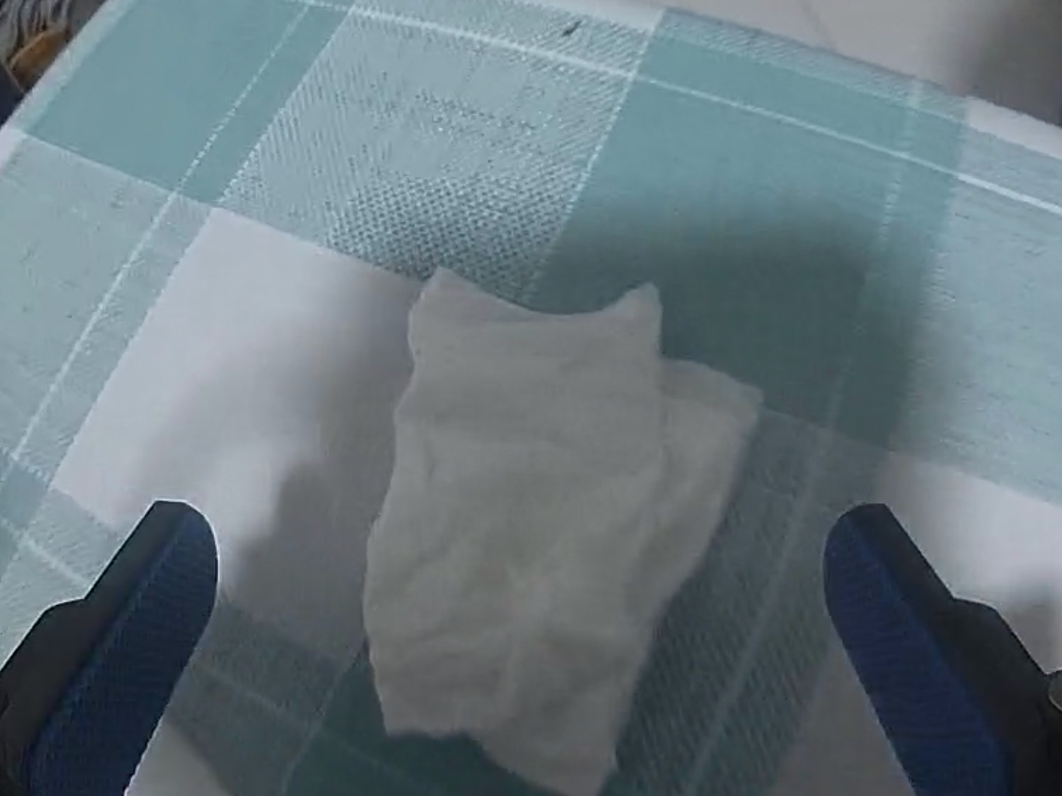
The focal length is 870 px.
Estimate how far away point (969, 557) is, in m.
0.130
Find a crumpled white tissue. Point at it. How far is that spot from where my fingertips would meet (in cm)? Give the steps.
Where the fingertips would meet: pixel (534, 513), depth ≈ 12.9 cm
Crumpled white tissue: pixel (547, 539), depth ≈ 14.3 cm
Forward = object depth − fingertip depth = 14.3 − 12.9 = 1.4 cm
Right of the fingertips ≈ 0.2 cm
Down from the fingertips ≈ 0.8 cm
Distance = √(forward² + right² + down²) = √(1.4² + 0.2² + 0.8²) = 1.6 cm
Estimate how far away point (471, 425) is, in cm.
15.4
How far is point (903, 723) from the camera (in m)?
0.082
